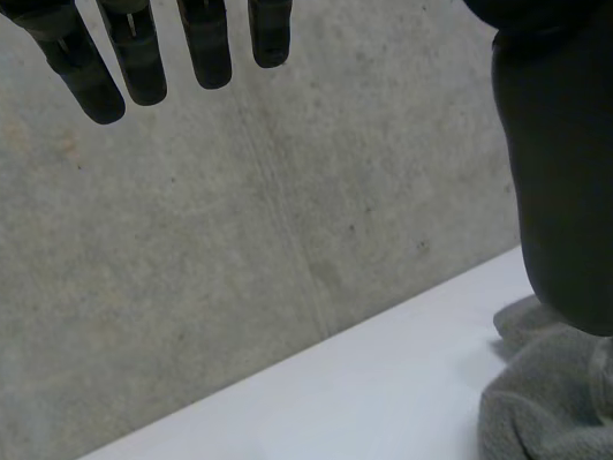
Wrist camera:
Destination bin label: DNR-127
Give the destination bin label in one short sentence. The destination bin label is DNR-127.
Give me the range from the camera to the towel @ (559, 425). I need it in m. Use a full sentence. From the viewpoint of this photo, the towel @ (559, 425) is 0.338 m away.
depth of point (363, 339)
I need it in m. Use a full sentence. The estimated depth of point (363, 339) from the camera is 0.681 m.
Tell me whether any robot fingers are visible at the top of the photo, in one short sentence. Yes, black robot fingers are visible at the top.
i need the depth for point (358, 318)
I need it in m. Tell me briefly. Looking through the camera, point (358, 318) is about 0.744 m away.
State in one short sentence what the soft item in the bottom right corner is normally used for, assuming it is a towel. A towel is normally used for drying or wiping things.
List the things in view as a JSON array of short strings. ["black robot fingers", "grey fabric", "white surface", "grey speckled floor"]
